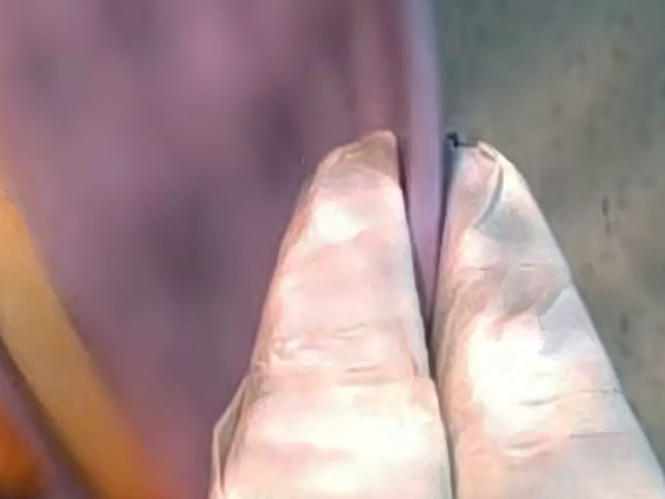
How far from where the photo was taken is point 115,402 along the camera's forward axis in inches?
6.75

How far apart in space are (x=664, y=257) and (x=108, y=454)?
10.7 cm

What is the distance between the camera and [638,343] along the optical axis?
0.683 feet

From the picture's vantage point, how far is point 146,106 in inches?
6.31

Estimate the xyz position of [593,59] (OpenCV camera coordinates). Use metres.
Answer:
(0.048, -0.035, 0.198)

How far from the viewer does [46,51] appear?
0.539ft

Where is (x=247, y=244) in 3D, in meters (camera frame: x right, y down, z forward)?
(-0.012, -0.001, 0.157)

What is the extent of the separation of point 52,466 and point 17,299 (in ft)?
0.10

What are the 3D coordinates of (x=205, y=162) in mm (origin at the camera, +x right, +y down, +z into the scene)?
(-19, -13, 158)

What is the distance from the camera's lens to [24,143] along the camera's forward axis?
0.551ft

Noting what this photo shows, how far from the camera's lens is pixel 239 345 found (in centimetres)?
16.0

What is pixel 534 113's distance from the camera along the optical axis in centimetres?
20.3

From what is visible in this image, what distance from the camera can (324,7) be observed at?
142 millimetres

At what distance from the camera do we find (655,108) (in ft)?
0.65
